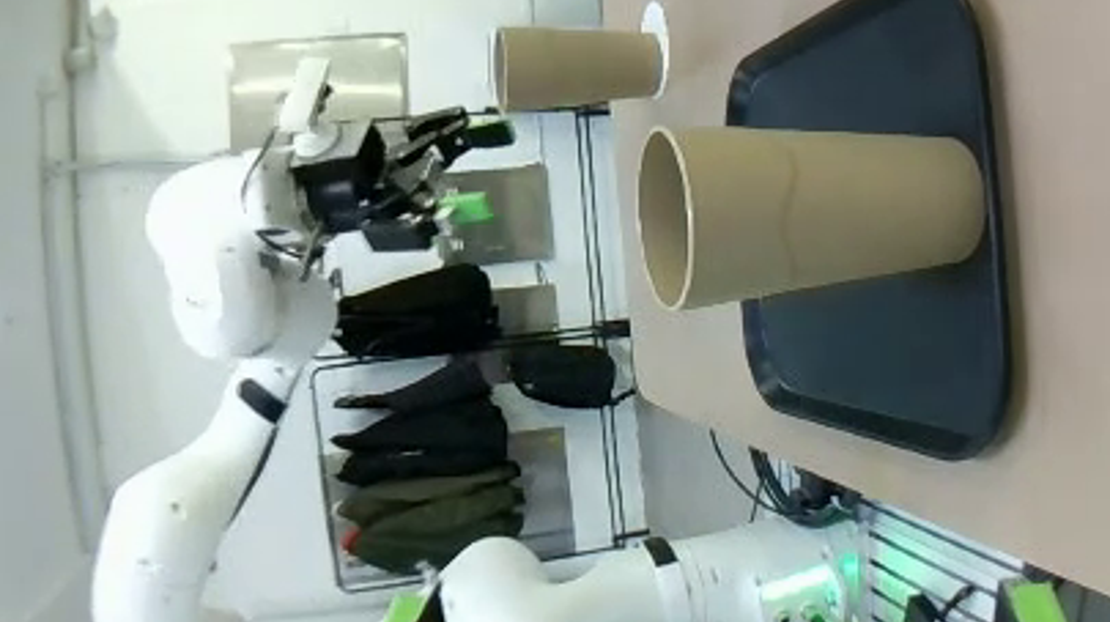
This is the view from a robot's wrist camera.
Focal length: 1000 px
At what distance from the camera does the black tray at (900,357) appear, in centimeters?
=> 58.1 cm
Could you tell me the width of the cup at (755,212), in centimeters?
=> 7.1 cm
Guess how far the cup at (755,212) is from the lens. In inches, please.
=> 16.9 in
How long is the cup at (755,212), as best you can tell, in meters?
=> 0.173 m
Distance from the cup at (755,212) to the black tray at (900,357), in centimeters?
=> 19.2 cm
